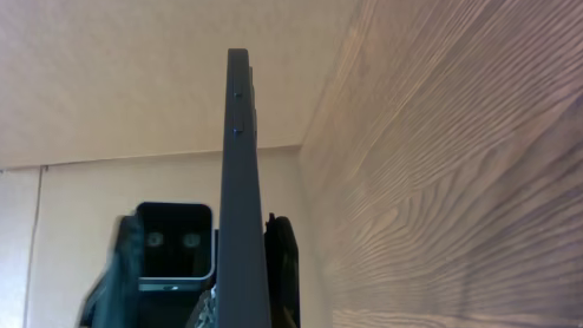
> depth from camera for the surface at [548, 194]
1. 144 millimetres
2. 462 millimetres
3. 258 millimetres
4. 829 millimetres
3
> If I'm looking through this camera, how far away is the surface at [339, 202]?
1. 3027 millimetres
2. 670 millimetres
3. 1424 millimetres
2
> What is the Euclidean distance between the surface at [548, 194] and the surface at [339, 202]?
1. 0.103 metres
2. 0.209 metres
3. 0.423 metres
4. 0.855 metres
3
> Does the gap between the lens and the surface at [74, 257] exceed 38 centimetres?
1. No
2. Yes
2
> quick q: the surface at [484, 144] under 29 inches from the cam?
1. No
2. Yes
2
